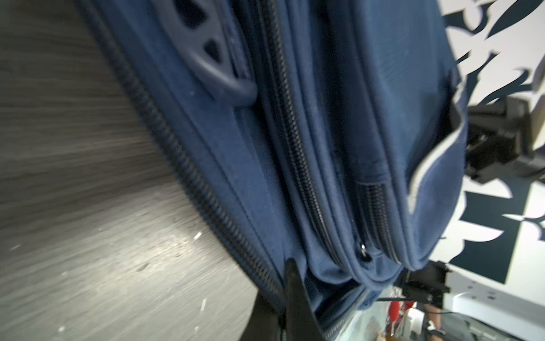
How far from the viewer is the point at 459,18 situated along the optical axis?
54.6 cm

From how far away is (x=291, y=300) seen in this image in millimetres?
66

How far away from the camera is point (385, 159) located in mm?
76

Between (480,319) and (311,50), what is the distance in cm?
60.0

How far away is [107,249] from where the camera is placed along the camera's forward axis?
0.106 metres

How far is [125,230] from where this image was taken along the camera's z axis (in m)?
0.110

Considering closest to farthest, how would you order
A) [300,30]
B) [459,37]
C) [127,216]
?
[300,30]
[127,216]
[459,37]

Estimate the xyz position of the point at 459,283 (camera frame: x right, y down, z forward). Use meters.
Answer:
(0.373, 0.230, 0.392)

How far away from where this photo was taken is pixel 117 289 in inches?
4.36

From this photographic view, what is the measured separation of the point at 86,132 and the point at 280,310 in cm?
11.8

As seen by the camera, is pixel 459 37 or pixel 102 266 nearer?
pixel 102 266

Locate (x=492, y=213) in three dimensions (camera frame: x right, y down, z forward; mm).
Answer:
(648, 142, 574)

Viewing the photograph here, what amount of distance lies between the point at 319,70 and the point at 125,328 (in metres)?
0.172

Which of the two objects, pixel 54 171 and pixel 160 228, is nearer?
pixel 54 171

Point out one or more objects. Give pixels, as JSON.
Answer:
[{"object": "zipper", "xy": [206, 192]}]

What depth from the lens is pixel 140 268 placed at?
4.66 inches

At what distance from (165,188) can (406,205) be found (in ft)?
0.451

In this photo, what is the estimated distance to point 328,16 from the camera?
2.49 inches
